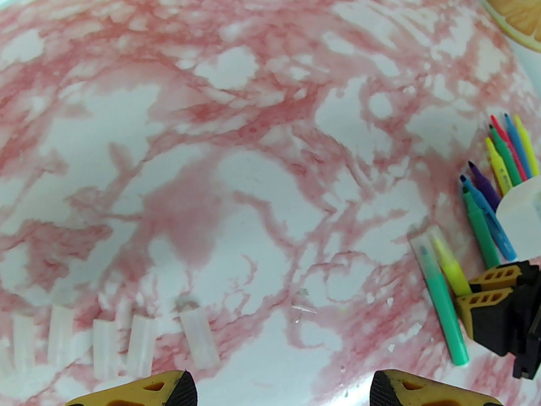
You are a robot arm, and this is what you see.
<question>In a sideways sweep starting at the far left edge of the camera view, does the gripper line up with the teal-green plastic marker near (437, 287) before or after its current spot?
1: before
2: after</question>
<answer>2: after</answer>
<question>Sorting detections by x descending, would the teal-green plastic marker near (437, 287) come after or before an object sitting exactly at the image centre?
1: before
2: after</question>
<answer>1: before</answer>
<question>Mirror this picture across its horizontal midline: is the yellow pen near (448, 263) now left or right of centre?
1: right
2: left</question>
<answer>1: right</answer>
